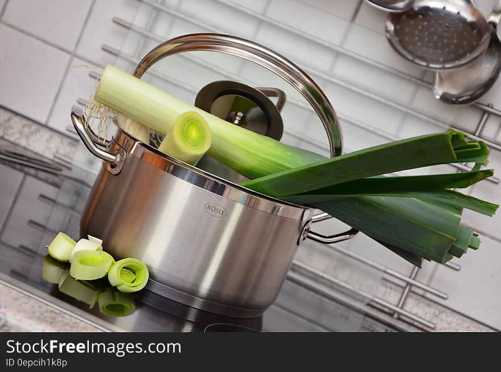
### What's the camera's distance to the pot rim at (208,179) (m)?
about 0.846 metres

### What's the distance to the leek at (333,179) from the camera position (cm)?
about 86.8 centimetres

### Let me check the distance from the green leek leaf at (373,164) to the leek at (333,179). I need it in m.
about 0.048 metres

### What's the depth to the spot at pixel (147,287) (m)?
about 0.895 metres

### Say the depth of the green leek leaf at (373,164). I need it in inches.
about 33.1 inches

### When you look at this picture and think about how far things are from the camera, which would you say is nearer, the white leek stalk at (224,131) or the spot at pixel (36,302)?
the spot at pixel (36,302)

